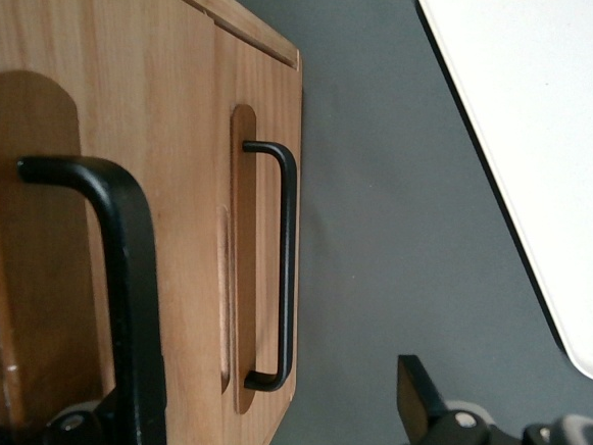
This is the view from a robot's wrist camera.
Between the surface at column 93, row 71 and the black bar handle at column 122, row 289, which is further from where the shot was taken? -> I'd go with the surface at column 93, row 71.
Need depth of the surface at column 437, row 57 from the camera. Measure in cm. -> Close to 31.8 cm.
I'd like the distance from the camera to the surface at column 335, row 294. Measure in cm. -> Somewhere near 39.0 cm.
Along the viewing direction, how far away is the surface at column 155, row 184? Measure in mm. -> The depth is 164 mm.
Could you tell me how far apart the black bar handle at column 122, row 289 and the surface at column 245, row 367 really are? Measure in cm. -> About 19.7 cm, straight-line.
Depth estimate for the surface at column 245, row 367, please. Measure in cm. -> Looks like 27.5 cm.
